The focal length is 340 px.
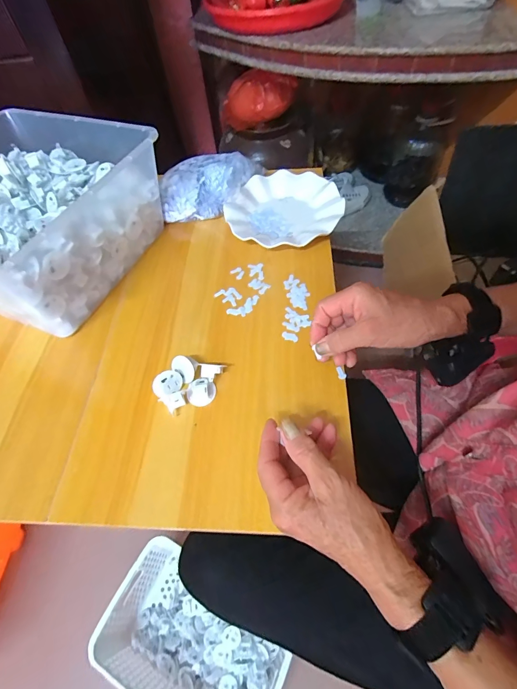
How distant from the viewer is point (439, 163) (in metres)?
1.028

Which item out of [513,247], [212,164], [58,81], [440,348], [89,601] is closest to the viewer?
[440,348]

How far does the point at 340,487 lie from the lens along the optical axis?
255mm

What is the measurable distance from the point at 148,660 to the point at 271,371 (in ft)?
2.086

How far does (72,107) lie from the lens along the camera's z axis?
1.014m

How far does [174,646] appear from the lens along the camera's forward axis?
2.085ft

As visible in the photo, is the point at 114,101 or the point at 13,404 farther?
the point at 114,101

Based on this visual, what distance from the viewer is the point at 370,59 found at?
2.381ft

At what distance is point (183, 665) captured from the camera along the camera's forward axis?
2.020ft

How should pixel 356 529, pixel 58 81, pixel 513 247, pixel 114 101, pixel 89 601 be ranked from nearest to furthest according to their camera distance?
1. pixel 356 529
2. pixel 513 247
3. pixel 89 601
4. pixel 58 81
5. pixel 114 101

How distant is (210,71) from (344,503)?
4.420 feet

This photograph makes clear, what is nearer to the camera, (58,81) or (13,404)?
(13,404)

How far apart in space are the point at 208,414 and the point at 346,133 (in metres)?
1.280

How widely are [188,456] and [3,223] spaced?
1.270ft

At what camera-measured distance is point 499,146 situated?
61.4 cm

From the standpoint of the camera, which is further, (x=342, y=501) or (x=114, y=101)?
(x=114, y=101)

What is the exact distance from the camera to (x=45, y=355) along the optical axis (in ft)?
1.430

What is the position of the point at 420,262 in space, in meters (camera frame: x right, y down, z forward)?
(0.273, -0.138, 0.579)

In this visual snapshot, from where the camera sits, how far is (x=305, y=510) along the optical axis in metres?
0.255

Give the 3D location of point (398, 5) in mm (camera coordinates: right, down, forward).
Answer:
(338, -819, 829)

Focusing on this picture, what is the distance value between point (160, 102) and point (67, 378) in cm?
109.2

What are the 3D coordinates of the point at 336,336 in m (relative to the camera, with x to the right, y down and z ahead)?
(0.080, -0.008, 0.351)

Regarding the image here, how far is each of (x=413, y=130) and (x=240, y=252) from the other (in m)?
0.954
